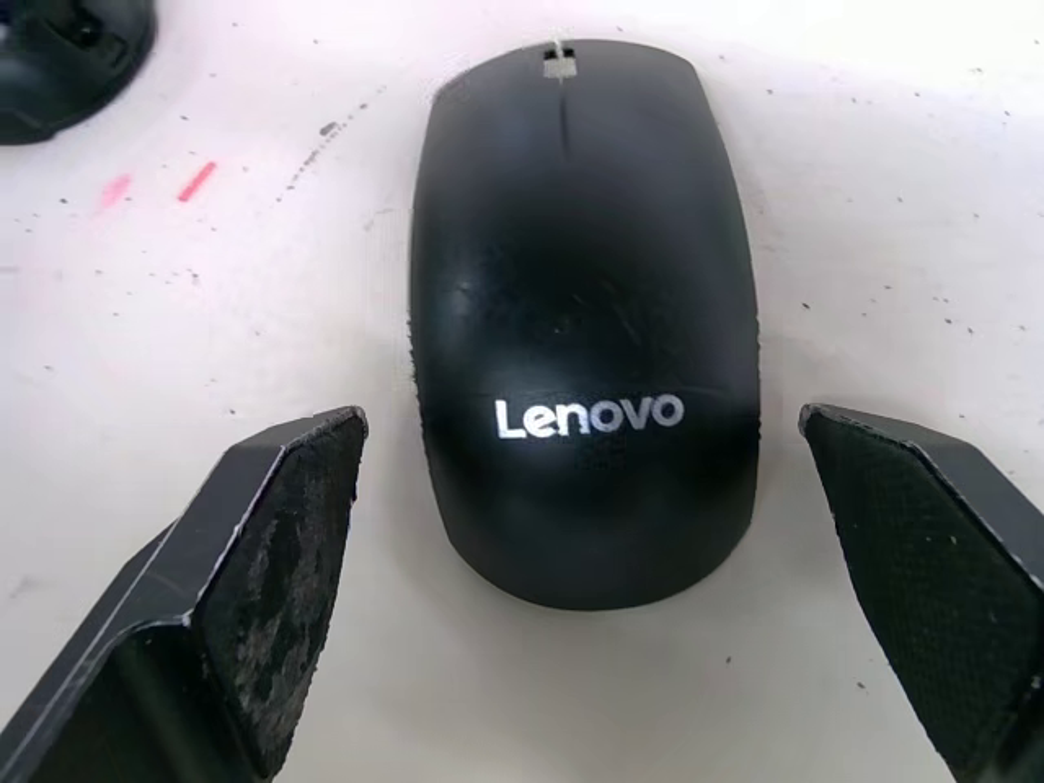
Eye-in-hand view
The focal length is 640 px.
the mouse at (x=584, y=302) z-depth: 3.7 inches
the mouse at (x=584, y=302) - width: 2.2 inches
